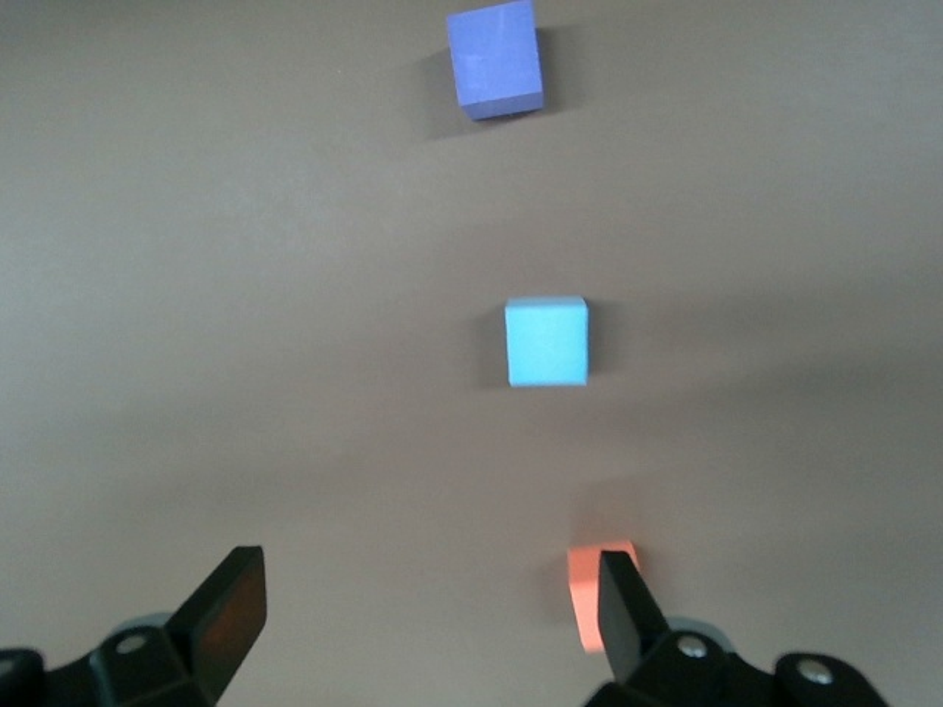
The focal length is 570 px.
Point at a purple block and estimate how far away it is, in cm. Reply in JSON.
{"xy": [498, 58], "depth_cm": 39.4}
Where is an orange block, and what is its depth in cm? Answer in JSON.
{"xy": [587, 589], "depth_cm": 48.3}
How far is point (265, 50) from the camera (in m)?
0.464
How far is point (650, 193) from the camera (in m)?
0.456
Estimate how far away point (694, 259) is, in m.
0.464
